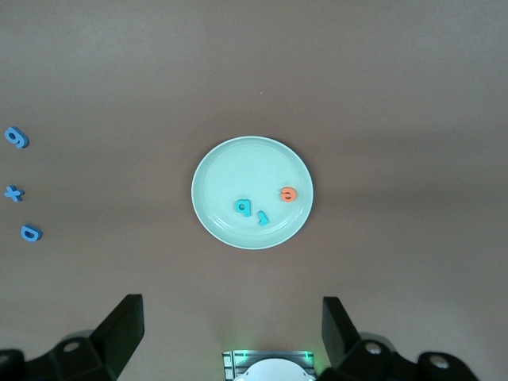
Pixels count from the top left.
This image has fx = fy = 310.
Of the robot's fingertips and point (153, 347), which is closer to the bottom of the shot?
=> point (153, 347)
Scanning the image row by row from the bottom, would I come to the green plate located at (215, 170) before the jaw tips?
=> no
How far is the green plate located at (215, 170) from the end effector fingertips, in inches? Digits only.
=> 14.2
